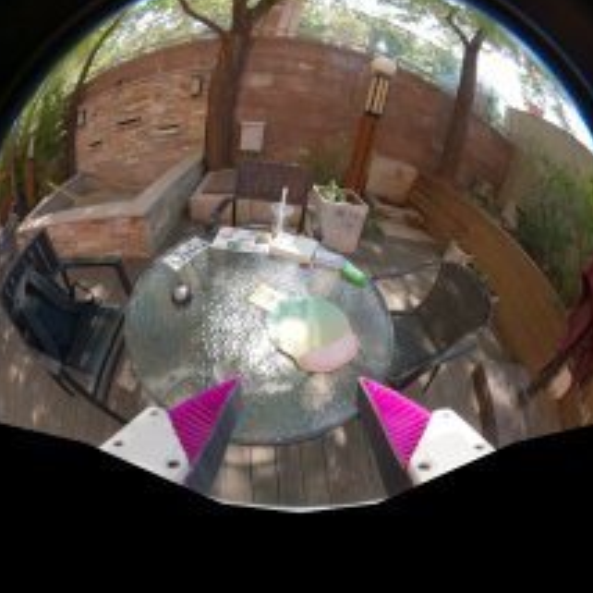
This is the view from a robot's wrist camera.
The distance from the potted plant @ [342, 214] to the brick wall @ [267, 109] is 2.16 m.
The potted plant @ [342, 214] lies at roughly 2.01 m from the camera.
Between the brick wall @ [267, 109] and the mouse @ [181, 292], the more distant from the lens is the brick wall.
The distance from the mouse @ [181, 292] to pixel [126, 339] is 0.20 m.
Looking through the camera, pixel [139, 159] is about 2.60 m away.
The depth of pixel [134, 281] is 1.57 m.
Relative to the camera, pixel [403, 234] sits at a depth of 2.96 m.
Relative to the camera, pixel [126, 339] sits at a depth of 0.50 m.
